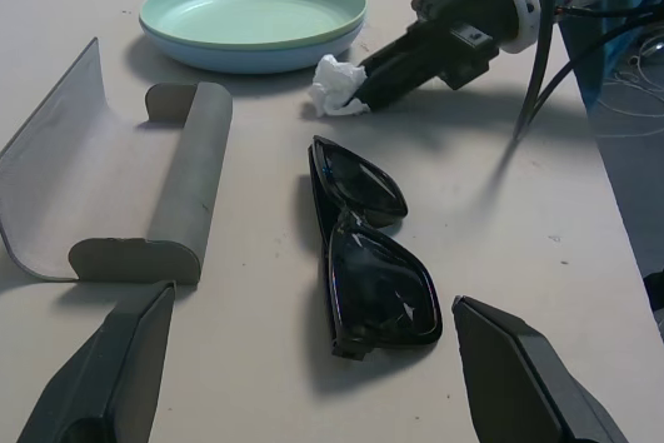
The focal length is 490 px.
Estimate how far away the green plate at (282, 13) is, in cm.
42.0
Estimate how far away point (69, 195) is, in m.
0.270
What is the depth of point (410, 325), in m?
0.204
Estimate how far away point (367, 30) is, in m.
0.459
